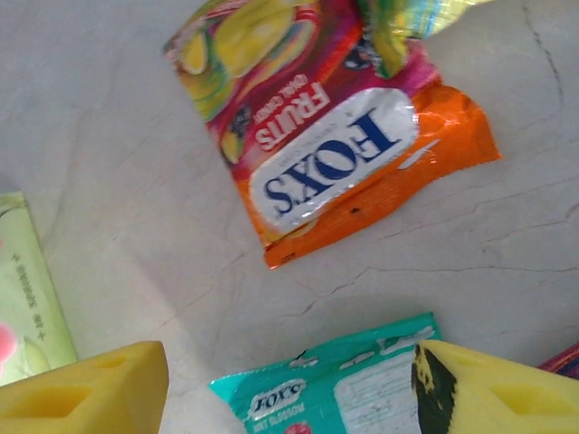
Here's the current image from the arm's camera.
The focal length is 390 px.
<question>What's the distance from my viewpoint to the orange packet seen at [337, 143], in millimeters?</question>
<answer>around 176 mm</answer>
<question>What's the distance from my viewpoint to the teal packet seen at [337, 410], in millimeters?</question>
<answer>around 191 mm</answer>
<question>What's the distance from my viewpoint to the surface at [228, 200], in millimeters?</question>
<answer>around 249 mm</answer>
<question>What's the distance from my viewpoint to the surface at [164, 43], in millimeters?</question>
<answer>around 262 mm</answer>
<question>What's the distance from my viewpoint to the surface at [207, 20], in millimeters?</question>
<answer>around 209 mm</answer>
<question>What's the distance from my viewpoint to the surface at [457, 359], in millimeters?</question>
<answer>around 79 mm</answer>
